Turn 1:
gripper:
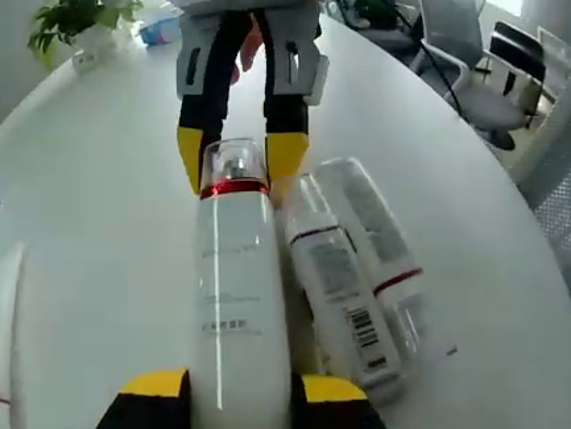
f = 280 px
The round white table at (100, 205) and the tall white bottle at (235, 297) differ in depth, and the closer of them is the tall white bottle.
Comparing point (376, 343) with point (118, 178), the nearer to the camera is point (376, 343).
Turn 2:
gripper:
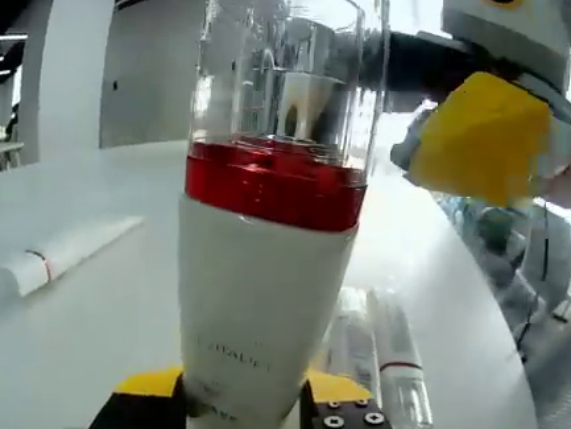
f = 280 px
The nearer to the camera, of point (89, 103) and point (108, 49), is point (89, 103).
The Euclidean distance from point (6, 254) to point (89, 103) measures 2631mm.
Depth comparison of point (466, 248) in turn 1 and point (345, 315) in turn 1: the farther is point (466, 248) in turn 1.
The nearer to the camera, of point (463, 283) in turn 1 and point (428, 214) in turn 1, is point (463, 283) in turn 1.
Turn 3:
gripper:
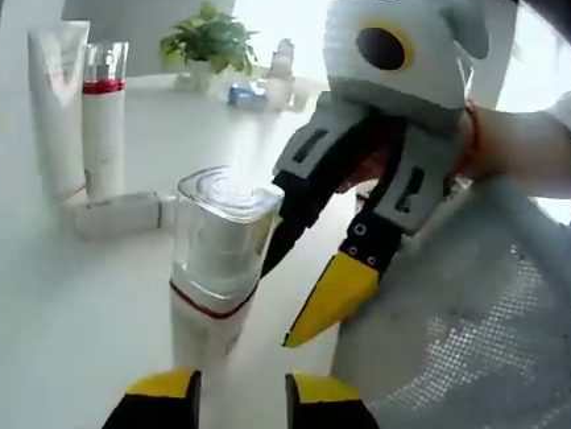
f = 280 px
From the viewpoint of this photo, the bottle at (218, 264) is 80mm away.
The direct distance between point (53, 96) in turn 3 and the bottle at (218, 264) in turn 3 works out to 194mm.
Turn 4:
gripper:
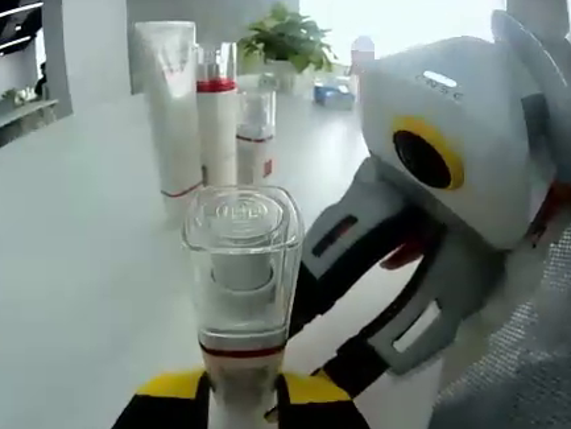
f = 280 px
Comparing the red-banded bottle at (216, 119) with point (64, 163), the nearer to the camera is the red-banded bottle at (216, 119).
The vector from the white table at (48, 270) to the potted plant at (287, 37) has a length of 1008mm.
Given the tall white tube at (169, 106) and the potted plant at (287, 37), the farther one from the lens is the potted plant.
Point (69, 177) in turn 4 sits 336mm from the camera.
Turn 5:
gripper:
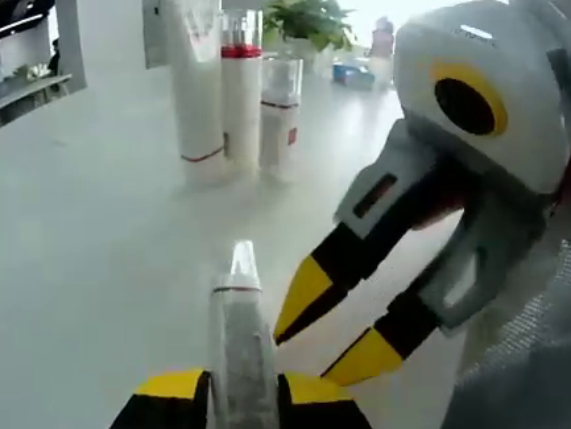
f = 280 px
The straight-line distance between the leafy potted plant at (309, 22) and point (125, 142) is 818mm.
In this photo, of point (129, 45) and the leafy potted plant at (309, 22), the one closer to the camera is the leafy potted plant at (309, 22).
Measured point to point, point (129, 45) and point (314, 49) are 2107mm apart.
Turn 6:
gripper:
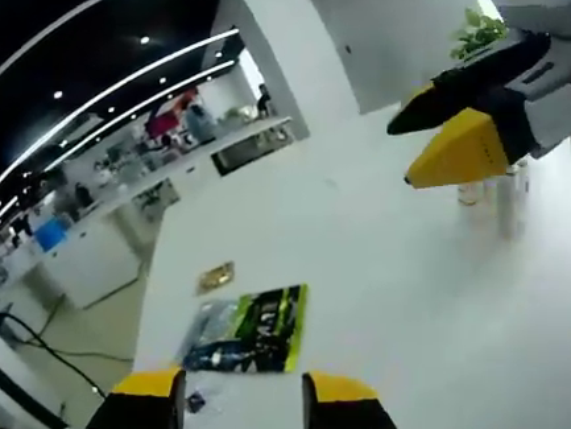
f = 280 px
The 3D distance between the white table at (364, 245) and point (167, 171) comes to 2423mm.
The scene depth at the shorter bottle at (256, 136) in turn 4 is 228mm.
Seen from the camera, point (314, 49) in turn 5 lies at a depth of 863mm.
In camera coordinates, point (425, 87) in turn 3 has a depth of 107mm.
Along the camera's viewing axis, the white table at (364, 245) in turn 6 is 368mm out.
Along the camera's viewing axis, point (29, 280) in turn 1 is 157mm out.
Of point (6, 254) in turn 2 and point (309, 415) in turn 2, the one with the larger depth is point (6, 254) in turn 2.
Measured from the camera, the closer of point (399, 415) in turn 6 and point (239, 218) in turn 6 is point (399, 415) in turn 6.
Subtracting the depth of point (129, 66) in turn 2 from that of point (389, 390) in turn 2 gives -2384mm.
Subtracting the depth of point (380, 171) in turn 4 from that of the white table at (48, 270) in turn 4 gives 52mm.
